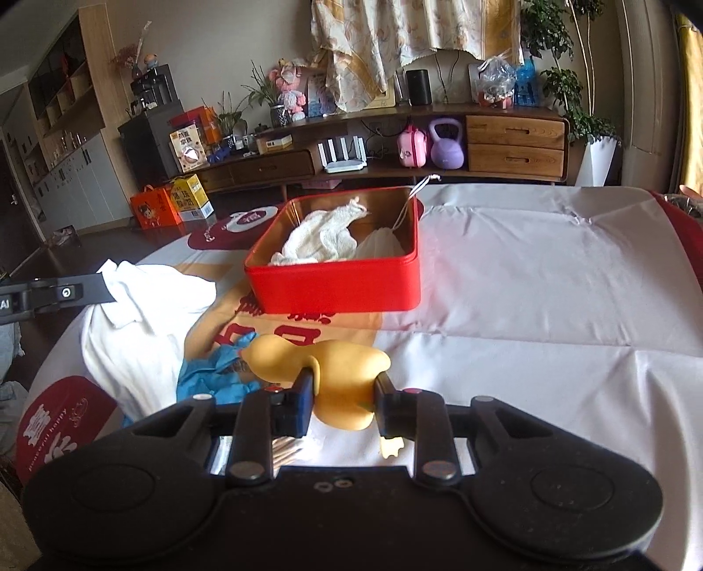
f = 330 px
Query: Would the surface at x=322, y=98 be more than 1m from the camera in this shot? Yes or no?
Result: Yes.
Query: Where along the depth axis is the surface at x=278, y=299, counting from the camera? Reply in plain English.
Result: The picture puts the surface at x=278, y=299 at a depth of 0.34m.
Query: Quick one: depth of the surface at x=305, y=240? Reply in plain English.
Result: In camera coordinates, the surface at x=305, y=240 has a depth of 0.39m.
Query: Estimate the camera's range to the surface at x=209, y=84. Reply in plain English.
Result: Seen from the camera, the surface at x=209, y=84 lies at a depth of 1.81m.
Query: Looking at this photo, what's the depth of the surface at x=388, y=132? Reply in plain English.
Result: The depth of the surface at x=388, y=132 is 1.74m.
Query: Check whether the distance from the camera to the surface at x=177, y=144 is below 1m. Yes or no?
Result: No.
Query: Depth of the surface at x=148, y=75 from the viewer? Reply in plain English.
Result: The camera sees the surface at x=148, y=75 at a depth of 1.70m.
